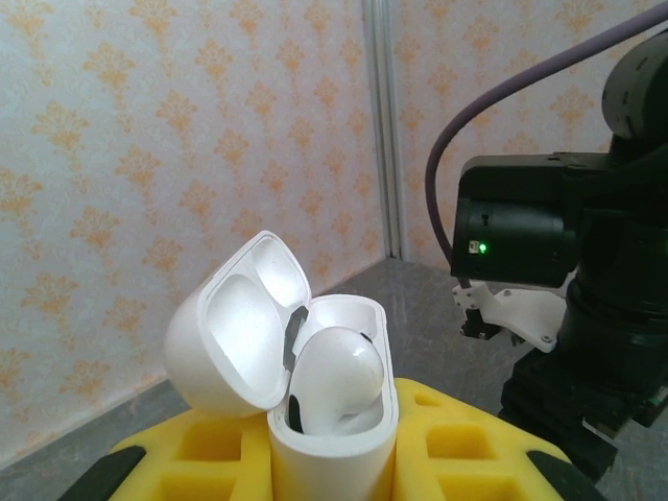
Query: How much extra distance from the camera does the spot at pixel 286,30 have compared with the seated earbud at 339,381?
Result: 59.8 centimetres
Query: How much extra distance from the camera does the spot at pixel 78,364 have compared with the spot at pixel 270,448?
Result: 46.4 centimetres
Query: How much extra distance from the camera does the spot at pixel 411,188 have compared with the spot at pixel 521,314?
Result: 57.3 centimetres
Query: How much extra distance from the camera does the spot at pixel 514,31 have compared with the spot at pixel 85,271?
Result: 11.1 centimetres
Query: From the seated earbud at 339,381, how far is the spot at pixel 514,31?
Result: 72.2 centimetres
